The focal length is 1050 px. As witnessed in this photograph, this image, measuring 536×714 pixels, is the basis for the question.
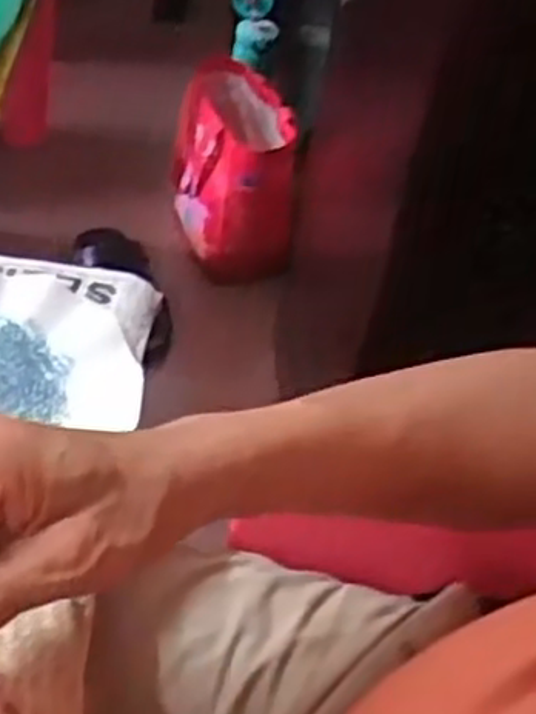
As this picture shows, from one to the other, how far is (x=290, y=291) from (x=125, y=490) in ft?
3.811

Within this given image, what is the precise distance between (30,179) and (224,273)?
34.2cm

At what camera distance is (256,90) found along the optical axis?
1.433 meters

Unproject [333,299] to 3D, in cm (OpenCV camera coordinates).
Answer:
(9.7, -8.8, 158.7)

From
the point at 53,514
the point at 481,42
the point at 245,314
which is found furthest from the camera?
the point at 245,314

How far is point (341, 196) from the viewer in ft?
4.817

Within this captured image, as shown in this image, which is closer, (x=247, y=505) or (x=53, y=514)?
(x=53, y=514)

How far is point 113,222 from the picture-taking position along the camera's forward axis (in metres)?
1.643

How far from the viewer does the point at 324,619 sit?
1.764 feet

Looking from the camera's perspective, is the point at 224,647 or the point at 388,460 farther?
the point at 224,647

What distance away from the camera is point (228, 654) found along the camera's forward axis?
0.522 m

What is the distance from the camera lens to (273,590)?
0.547m

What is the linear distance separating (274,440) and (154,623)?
15.1cm

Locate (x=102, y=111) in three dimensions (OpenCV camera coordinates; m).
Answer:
(-0.320, -0.475, 1.977)

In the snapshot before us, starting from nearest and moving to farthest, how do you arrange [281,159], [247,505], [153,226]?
[247,505]
[281,159]
[153,226]

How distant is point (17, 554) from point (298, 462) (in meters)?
0.119

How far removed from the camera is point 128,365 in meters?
0.563

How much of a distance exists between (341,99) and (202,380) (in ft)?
1.409

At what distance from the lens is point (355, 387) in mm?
465

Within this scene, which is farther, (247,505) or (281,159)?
(281,159)

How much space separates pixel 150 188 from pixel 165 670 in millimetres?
1197

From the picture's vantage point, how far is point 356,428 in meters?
0.448

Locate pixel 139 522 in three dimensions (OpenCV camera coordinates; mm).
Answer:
(-48, 61, 390)
